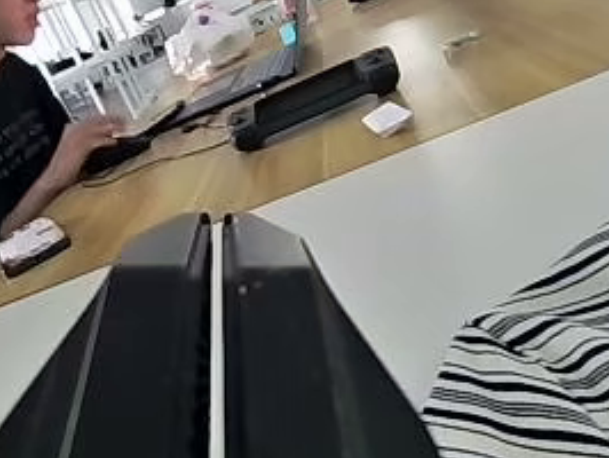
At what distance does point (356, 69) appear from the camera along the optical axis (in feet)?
2.54

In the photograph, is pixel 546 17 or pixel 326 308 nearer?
pixel 326 308

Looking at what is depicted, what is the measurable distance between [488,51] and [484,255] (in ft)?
1.36

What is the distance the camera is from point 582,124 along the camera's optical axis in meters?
0.46

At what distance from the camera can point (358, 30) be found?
1183 millimetres

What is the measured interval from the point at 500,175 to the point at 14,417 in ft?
1.37

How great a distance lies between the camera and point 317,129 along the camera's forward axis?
73.4cm

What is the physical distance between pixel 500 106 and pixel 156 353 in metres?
0.54

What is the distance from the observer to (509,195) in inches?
16.37

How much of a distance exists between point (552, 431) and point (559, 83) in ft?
1.24

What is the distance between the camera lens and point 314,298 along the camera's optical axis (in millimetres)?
72

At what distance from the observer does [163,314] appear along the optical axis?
6.8 centimetres

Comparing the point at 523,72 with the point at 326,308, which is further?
the point at 523,72

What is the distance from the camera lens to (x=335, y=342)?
6.8 centimetres

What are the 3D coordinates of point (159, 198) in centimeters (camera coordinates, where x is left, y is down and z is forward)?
(16.1, -3.4, 75.2)

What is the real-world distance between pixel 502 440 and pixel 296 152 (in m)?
0.46

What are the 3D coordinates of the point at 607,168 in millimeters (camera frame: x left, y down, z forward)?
(-165, -34, 398)

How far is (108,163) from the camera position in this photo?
1.03 m

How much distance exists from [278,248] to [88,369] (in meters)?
0.03

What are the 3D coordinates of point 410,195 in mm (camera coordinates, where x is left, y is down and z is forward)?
(-71, -23, 473)
